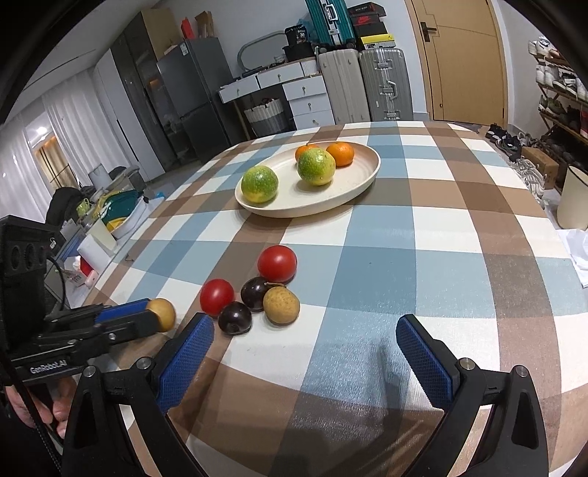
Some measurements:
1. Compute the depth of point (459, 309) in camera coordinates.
Roughly 13.0cm from the viewpoint.
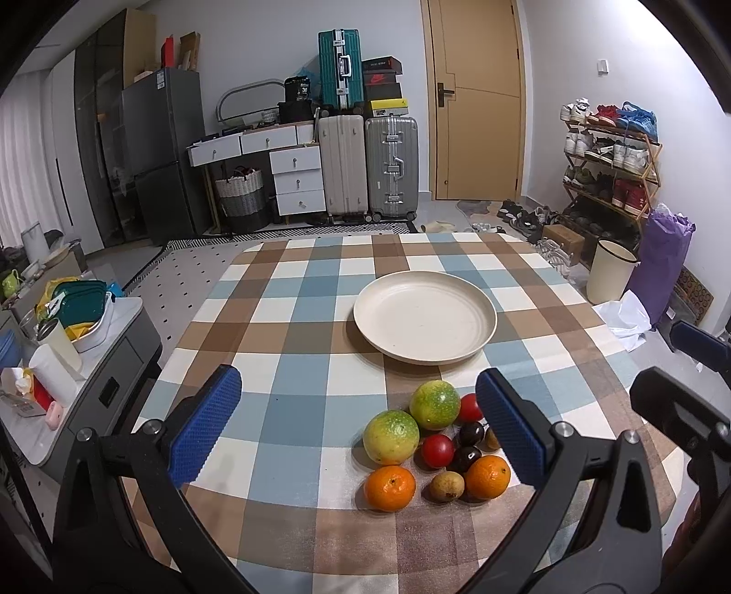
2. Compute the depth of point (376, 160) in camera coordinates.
Roughly 174.0cm from the viewpoint.
